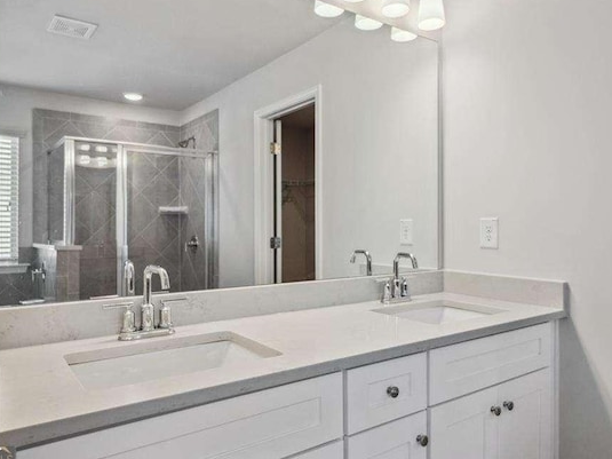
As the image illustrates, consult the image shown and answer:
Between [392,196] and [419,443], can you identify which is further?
[392,196]

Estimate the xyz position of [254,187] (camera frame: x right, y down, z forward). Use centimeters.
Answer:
(-17, -14, 156)

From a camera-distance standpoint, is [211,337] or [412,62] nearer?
[211,337]

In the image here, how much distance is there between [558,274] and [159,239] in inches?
52.2

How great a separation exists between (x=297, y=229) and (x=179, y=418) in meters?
0.93

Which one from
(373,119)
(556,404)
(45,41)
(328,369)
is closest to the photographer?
(328,369)

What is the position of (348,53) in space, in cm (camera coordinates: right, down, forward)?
(17, -69, 179)

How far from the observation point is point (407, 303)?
66.8 inches

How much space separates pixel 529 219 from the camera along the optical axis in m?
1.66

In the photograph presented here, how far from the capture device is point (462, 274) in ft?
6.18

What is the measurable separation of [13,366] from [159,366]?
314 millimetres

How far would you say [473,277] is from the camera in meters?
1.84

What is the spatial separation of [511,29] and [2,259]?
1810mm

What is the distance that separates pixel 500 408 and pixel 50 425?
1.20 metres

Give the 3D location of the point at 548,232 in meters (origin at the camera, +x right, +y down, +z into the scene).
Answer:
(0.85, 0.01, 1.60)

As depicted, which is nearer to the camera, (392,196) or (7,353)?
(7,353)

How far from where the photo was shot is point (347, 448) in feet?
3.40

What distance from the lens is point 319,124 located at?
67.6 inches

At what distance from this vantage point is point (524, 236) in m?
1.67

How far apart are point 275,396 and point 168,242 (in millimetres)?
630

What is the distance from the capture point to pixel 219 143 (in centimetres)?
147

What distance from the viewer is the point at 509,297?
1.71 metres

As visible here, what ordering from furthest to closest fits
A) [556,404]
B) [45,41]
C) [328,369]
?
1. [556,404]
2. [45,41]
3. [328,369]
